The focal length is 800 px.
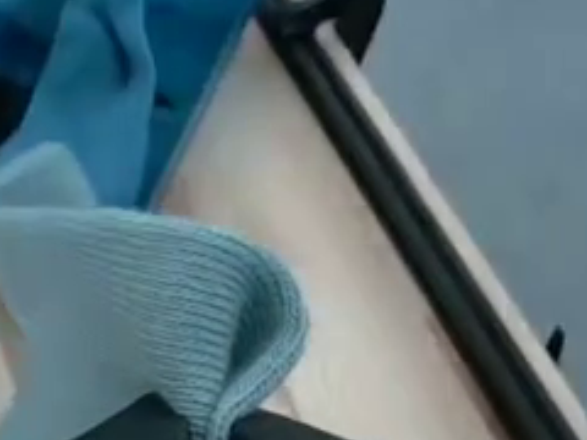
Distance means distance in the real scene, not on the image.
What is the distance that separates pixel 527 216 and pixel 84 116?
137.7cm

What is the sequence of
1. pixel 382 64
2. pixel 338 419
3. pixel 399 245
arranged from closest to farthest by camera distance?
1. pixel 338 419
2. pixel 399 245
3. pixel 382 64

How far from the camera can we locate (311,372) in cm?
41.7

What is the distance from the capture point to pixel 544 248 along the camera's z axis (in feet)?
5.377

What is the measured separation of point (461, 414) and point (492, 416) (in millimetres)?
16

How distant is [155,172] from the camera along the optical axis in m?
0.430

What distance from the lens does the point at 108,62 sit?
43.3 centimetres

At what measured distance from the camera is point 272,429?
0.090 m

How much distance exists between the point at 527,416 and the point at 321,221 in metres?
0.148

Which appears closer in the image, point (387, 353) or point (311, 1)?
point (387, 353)

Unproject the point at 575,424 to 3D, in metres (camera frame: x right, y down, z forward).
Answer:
(0.135, 0.101, 0.420)

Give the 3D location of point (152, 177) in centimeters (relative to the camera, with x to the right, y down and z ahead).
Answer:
(-7.6, -2.3, 42.7)

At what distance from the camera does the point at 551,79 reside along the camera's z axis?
191.8 cm

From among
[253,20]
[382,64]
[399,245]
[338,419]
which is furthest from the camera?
[382,64]

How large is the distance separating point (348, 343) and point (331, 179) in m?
0.107

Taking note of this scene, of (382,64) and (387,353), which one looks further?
(382,64)

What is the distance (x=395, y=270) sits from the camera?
465 mm

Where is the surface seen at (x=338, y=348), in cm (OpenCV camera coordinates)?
(2.2, 6.8, 42.9)

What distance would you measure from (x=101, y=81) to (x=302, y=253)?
0.477ft

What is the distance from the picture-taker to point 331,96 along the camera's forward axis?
0.515m

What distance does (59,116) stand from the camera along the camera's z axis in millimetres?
407

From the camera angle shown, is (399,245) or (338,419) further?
(399,245)

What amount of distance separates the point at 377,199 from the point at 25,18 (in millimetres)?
245
